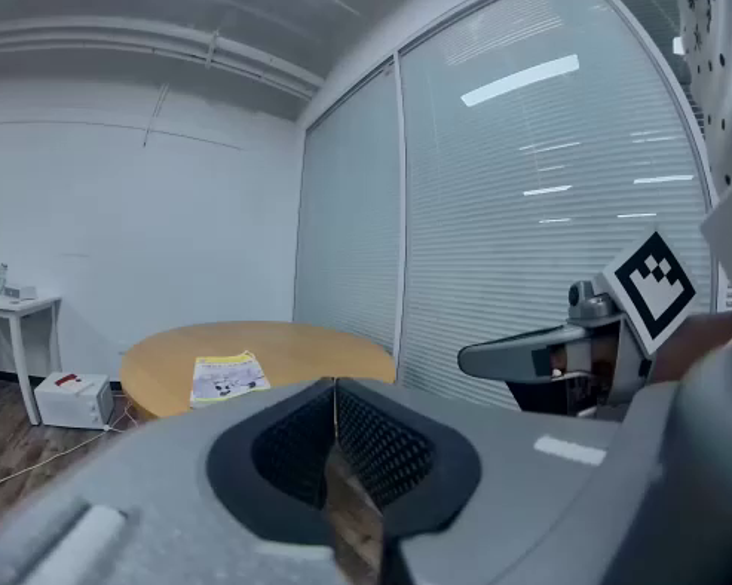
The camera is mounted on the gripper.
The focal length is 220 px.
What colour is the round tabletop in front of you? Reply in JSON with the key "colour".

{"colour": "light brown"}

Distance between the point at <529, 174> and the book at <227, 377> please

1.11 meters

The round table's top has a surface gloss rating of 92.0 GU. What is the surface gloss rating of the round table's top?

The round table's top has a surface gloss rating of 92.0 GU.

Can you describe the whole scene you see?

I'm looking over the jaws of a gripper into a room with white walls and large glass panels with blinds. A round table holds a colourful printed book or magazine, and a white box sits on the floor to the left near a white table. On the right is another gripper-like device with a black-and-white square marker.

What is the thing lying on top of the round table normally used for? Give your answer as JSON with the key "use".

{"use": "reading"}

